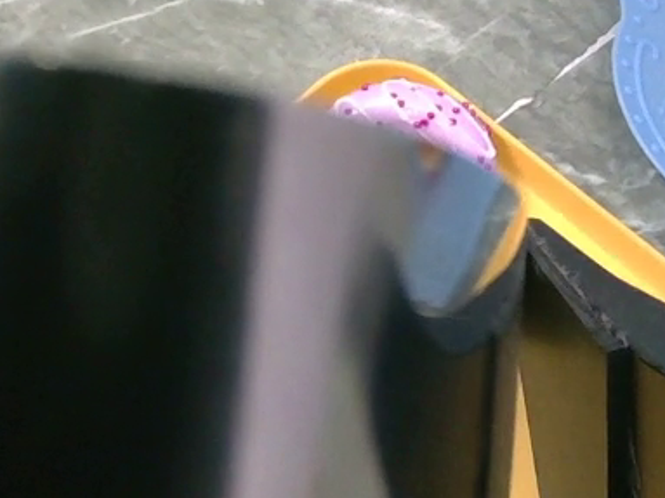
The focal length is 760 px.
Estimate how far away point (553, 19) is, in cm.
31.6
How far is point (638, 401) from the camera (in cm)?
6.8
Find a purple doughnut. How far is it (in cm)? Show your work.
Location: (419, 113)
Endpoints: (357, 89), (492, 139)
Span in the image = √((492 − 357)² + (139 − 89)²) = 144 px
Physical span ≈ 5.0 cm
Depth = focal length × physical span / span in the image = 760 × 5.0 / 144 = 26.4 cm
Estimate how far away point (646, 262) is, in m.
0.26
